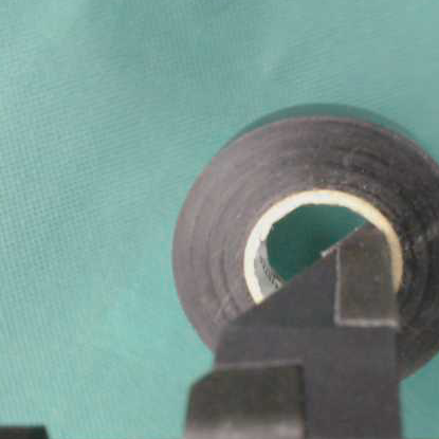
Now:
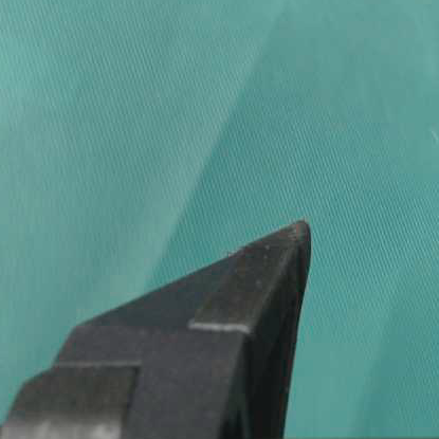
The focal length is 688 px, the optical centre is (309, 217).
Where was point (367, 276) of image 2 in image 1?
out of view
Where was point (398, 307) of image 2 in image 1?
out of view
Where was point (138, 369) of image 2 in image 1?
on the gripper
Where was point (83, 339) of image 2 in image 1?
on the gripper
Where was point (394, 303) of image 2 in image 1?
out of view
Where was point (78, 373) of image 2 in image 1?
on the gripper
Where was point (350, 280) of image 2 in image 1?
out of view
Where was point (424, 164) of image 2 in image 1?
out of view
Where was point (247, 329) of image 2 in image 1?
on the gripper
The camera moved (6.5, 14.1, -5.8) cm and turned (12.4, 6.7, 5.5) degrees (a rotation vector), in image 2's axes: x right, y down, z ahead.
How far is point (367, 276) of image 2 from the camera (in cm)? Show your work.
Same point in image 1: out of view, so can't triangulate
Estimated depth ≈ 26.0 cm
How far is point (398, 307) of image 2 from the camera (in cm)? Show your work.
Same point in image 1: out of view, so can't triangulate
Estimated depth ≈ 26.1 cm
